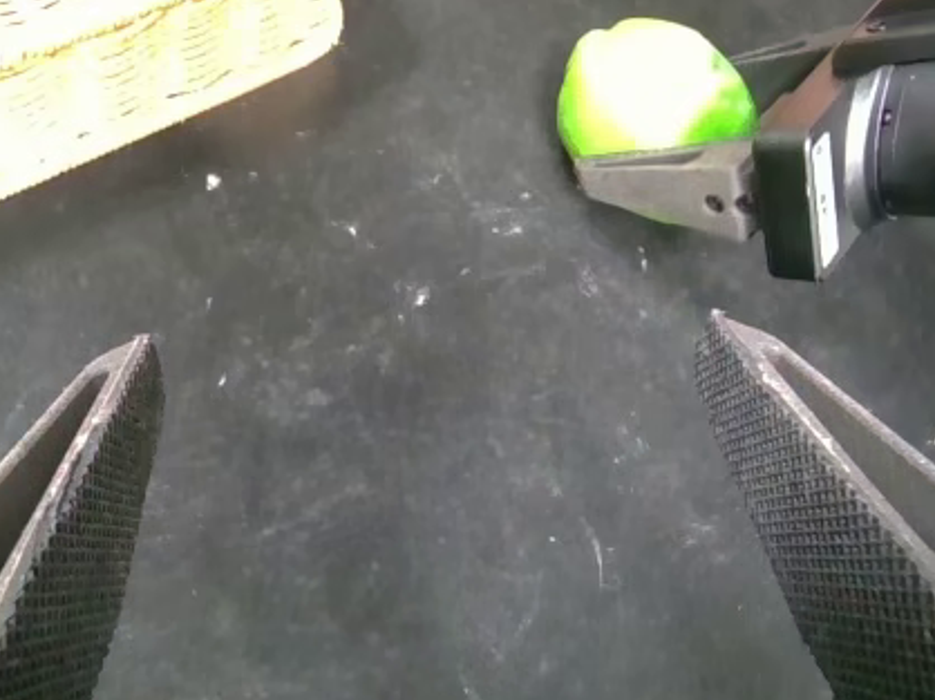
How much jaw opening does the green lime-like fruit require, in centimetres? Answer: Close to 6.2 cm.
